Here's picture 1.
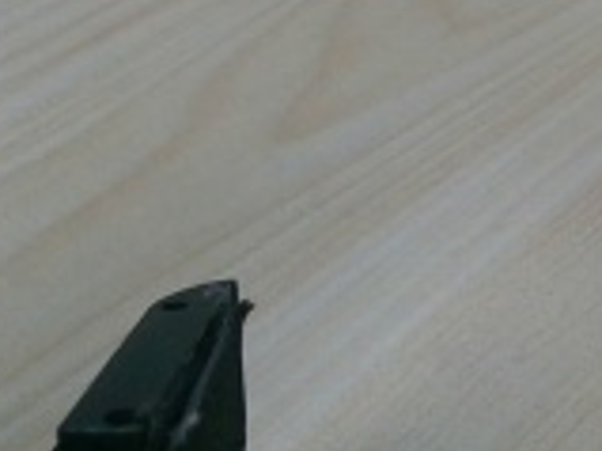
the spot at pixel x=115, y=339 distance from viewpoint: 14.9 centimetres
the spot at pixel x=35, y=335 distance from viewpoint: 14.9 centimetres
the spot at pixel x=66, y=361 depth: 14.6 centimetres
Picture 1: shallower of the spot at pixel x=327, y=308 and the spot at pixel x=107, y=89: the spot at pixel x=327, y=308
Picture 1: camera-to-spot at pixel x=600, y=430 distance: 13.9 centimetres
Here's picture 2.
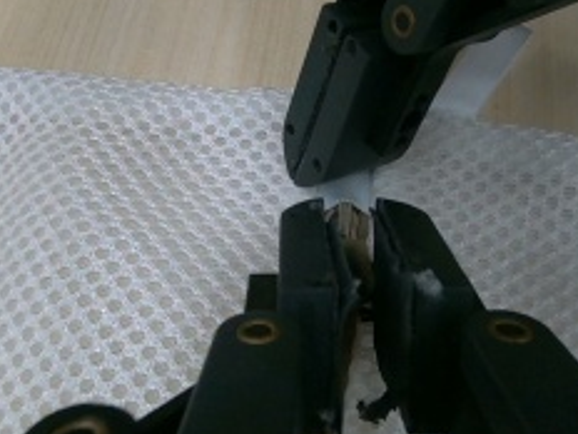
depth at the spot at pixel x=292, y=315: 7.2 centimetres
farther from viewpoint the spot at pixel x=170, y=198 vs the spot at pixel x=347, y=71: the spot at pixel x=170, y=198
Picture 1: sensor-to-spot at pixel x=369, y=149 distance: 17.9 centimetres
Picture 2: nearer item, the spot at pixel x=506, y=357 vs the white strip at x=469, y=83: the spot at pixel x=506, y=357
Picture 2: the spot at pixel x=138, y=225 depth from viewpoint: 12.4 centimetres
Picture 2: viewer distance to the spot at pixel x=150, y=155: 13.0 centimetres
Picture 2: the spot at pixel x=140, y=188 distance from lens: 12.7 centimetres
